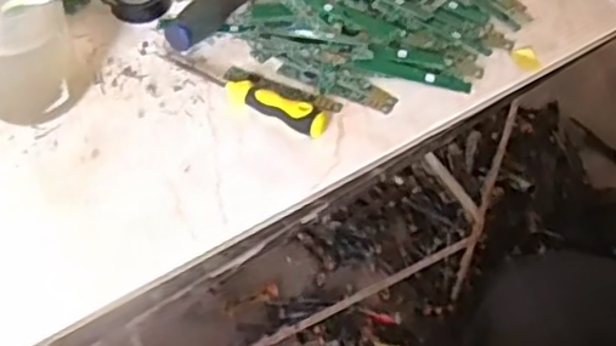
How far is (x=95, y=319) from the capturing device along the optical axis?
48.1 centimetres

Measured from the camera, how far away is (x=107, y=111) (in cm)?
58.3

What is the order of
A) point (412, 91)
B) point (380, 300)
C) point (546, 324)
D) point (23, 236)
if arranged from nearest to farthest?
point (546, 324) < point (23, 236) < point (412, 91) < point (380, 300)

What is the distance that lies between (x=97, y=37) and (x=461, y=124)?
30.4 centimetres

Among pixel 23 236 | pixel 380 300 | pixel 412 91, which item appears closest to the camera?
pixel 23 236

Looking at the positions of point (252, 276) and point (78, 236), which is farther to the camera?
point (252, 276)

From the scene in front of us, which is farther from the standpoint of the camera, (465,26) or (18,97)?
(465,26)

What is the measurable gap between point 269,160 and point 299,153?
23 millimetres

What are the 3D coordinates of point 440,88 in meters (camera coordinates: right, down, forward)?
(0.105, -0.068, 0.611)

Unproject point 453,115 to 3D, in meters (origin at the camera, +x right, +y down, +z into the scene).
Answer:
(0.113, -0.044, 0.598)

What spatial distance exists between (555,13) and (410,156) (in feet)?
0.67

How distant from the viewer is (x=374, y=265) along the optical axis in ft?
3.30

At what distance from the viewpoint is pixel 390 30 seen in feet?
2.09

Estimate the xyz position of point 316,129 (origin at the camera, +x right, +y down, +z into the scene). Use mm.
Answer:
(6, -32, 568)

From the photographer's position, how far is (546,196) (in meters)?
1.02

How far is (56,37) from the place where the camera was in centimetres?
54.0

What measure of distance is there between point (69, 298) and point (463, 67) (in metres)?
0.35

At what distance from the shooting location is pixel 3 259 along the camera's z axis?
495mm

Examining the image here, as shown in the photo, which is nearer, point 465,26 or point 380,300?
point 465,26

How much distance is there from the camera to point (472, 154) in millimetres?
1070

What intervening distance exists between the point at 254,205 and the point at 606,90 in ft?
2.66

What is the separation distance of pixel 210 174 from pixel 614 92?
83.0cm

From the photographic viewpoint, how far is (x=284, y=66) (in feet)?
2.04
